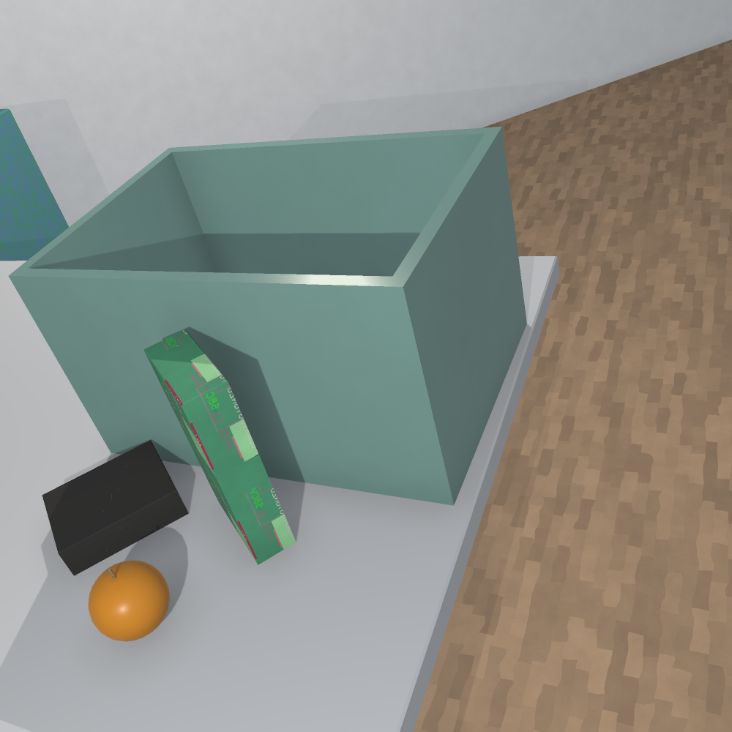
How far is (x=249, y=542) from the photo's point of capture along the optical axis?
25.31 inches

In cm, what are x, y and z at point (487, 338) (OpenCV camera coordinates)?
(11.1, -2.5, 71.7)

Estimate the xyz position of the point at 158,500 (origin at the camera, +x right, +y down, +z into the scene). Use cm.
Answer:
(-18.5, 12.0, 70.4)

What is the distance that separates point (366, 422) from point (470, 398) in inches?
4.02

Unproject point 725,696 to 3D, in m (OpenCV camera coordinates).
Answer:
(0.562, 0.517, 1.231)

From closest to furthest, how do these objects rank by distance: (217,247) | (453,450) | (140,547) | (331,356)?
1. (331,356)
2. (453,450)
3. (140,547)
4. (217,247)

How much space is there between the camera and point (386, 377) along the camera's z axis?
23.44 inches

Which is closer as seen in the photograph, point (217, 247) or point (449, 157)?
point (449, 157)

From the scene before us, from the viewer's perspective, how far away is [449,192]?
631 millimetres

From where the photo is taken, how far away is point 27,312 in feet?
3.707

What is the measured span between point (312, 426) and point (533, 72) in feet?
9.496

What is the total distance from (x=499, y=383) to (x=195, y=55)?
2.393 m

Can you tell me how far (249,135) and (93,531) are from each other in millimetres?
2493

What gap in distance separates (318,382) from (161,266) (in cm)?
32.0

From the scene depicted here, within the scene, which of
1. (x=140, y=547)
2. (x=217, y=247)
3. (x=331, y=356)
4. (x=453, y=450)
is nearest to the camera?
(x=331, y=356)

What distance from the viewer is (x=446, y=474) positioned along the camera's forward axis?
2.103ft

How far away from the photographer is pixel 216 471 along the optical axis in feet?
1.949

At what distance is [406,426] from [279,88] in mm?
2545

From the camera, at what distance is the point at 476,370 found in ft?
2.270

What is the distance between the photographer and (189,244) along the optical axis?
89.8cm

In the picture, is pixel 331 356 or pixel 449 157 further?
pixel 449 157

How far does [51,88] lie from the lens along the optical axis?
105.14 inches

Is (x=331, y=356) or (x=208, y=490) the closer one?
(x=331, y=356)
